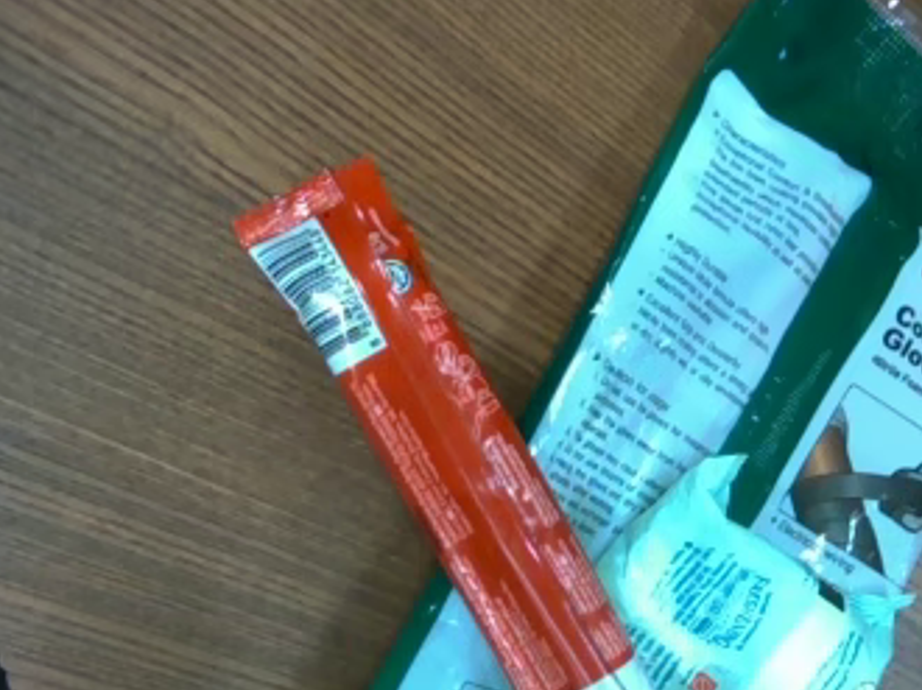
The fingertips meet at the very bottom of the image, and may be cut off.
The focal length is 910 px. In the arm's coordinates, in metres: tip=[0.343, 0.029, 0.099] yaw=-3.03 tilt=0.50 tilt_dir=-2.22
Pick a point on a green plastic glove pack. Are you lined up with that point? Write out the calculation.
Green plastic glove pack: pixel (806, 328)
Going straight down, the gripper lands at: (297, 471)
Offset right in the picture ≈ 0.126 m
Offset up in the picture ≈ 0.032 m
Picture right, in the arm's axes = (cos(yaw), sin(yaw)) = (cos(-3.03), sin(-3.03)) = (-0.994, -0.111)
Picture up, in the arm's axes = (-sin(yaw), cos(yaw)) = (0.111, -0.994)
Move = offset right × picture right + offset up × picture up = 0.126 × (-0.994, -0.111) + 0.032 × (0.111, -0.994) = (-0.122, -0.046) m
Goal = tip + move = (0.343, 0.029) + (-0.122, -0.046) = (0.221, -0.017) m
Distance to move = √((-0.122)² + (-0.046)²) = 0.130 m
Lined up (within 0.02 m)? 0.130 ≥ 0.02, so no
